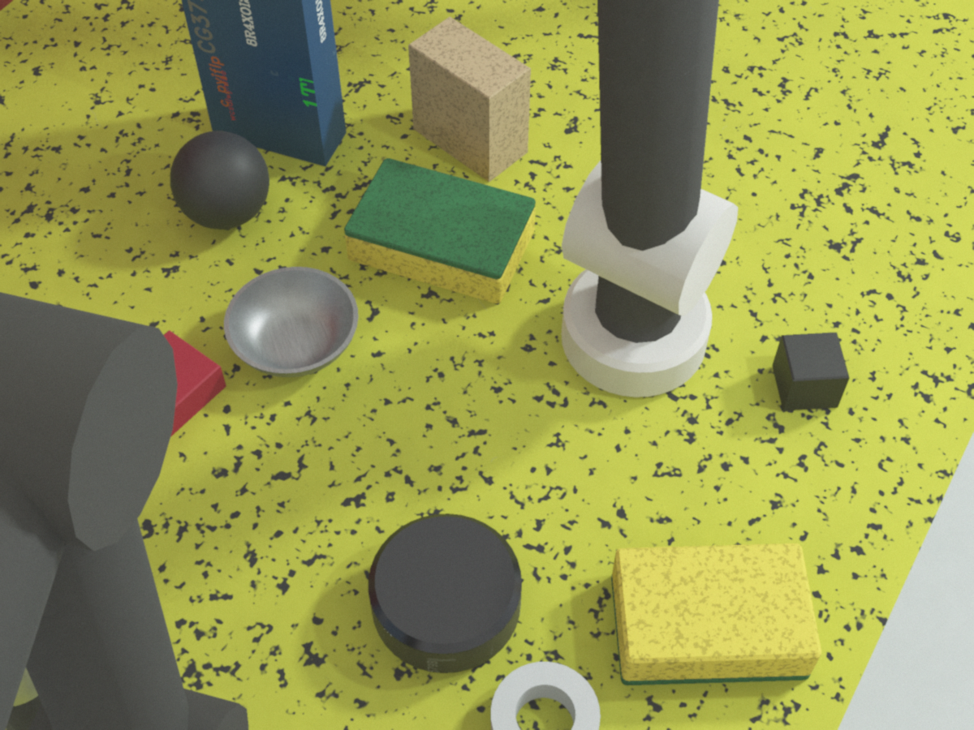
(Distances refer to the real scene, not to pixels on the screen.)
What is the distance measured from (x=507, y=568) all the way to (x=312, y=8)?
384 mm

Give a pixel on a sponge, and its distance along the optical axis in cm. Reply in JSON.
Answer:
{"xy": [441, 229], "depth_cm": 86.9}

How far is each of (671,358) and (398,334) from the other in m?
0.180

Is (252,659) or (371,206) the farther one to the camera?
(371,206)

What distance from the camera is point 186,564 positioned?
763mm

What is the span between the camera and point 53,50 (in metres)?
1.018

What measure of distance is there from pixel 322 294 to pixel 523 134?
0.194 meters

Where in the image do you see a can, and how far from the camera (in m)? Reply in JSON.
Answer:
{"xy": [445, 593], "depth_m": 0.715}

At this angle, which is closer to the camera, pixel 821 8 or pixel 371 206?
pixel 371 206

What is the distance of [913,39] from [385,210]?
0.454 metres

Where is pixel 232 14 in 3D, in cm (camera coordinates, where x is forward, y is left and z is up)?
(85.6, 16.6, 22.9)

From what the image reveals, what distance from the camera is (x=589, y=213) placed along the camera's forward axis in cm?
74.6

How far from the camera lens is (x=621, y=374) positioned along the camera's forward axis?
0.809 m

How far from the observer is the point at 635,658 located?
2.275ft

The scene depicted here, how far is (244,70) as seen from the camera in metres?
0.895

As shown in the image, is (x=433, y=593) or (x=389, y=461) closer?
(x=433, y=593)

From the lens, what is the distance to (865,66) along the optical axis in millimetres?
1008

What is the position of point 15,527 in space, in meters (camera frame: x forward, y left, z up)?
(0.320, 0.115, -0.040)

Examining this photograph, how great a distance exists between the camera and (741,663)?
27.54 inches
